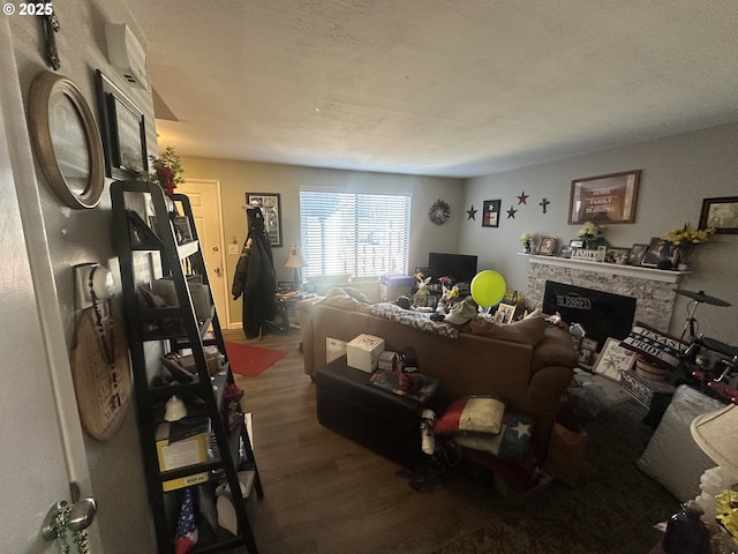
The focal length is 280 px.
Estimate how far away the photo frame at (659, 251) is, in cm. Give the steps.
Endpoints: (642, 256), (678, 256)
Actual span ≈ 34.6 cm
Span in pixels = 678 − 642 = 36 px
Depth = focal length × actual span / span in pixels = 280 × 34.6 / 36 = 269.1 cm
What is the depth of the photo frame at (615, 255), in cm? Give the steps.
Endpoints: (605, 255), (630, 255)
Actual span ≈ 26.7 cm
Span in pixels = 630 − 605 = 25 px
Depth = focal length × actual span / span in pixels = 280 × 26.7 / 25 = 299.0 cm
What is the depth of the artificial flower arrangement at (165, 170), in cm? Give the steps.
Endpoints: (168, 146), (168, 195)
Actual span ≈ 21.8 cm
Span in pixels = 195 − 146 = 49 px
Depth = focal length × actual span / span in pixels = 280 × 21.8 / 49 = 124.6 cm
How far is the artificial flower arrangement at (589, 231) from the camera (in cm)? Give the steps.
Endpoints: (578, 232), (602, 232)
Actual span ≈ 27.1 cm
Span in pixels = 602 − 578 = 24 px
Depth = focal length × actual span / span in pixels = 280 × 27.1 / 24 = 316.2 cm
